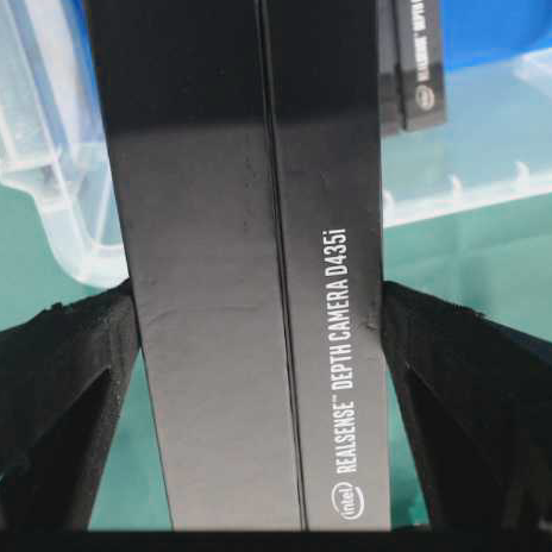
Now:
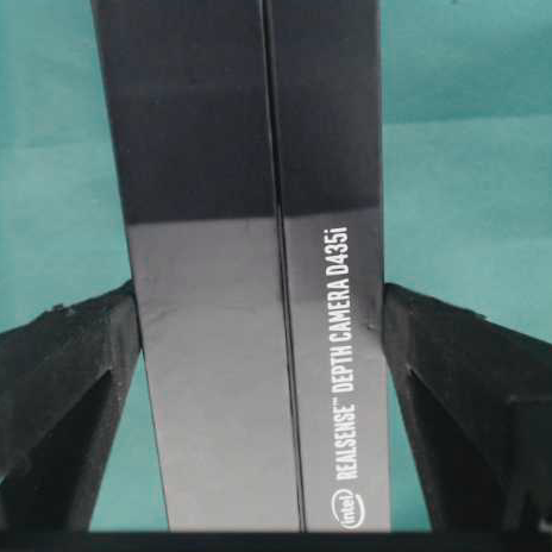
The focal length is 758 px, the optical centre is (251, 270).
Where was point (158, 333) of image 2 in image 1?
moved
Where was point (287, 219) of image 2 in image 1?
moved
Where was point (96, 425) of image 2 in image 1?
on the gripper
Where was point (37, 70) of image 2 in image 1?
hidden
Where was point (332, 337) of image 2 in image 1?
moved
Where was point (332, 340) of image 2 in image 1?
moved
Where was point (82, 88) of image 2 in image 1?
hidden
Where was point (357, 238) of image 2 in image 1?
moved
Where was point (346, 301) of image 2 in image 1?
moved
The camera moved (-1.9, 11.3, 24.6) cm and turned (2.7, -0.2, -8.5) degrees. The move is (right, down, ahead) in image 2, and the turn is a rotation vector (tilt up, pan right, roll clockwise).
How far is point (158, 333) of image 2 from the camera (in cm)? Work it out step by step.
Match in image 1: it moved, so can't triangulate
Depth: about 15.5 cm
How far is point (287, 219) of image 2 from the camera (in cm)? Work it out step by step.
Match in image 1: it moved, so can't triangulate
Depth: about 14.8 cm
